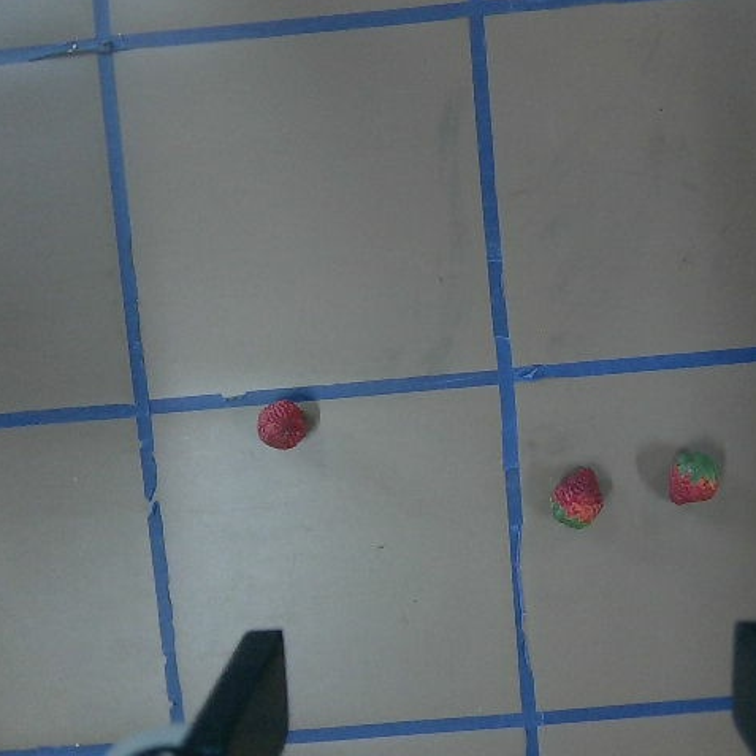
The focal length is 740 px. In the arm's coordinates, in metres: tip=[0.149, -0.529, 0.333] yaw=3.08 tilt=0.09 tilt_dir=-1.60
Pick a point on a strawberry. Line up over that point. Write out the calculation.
Strawberry: pixel (694, 474)
Going straight down, the gripper lands at: (475, 459)
Offset right in the picture ≈ 0.139 m
Offset up in the picture ≈ -0.010 m
Picture right, in the arm's axes = (cos(yaw), sin(yaw)) = (cos(3.08), sin(3.08)) = (-0.998, 0.062)
Picture up, in the arm's axes = (-sin(yaw), cos(yaw)) = (-0.062, -0.998)
Move = offset right · picture right + offset up · picture up = 0.139 · (-0.998, 0.062) + (-0.010) · (-0.062, -0.998) = (-0.138, 0.019) m
Target = tip + move = (0.149, -0.529) + (-0.138, 0.019) = (0.011, -0.510) m
Length of the move = √((-0.138)² + 0.019²) = 0.139 m
Lined up before moving (within 0.02 m)? 0.139 ≥ 0.02, so no
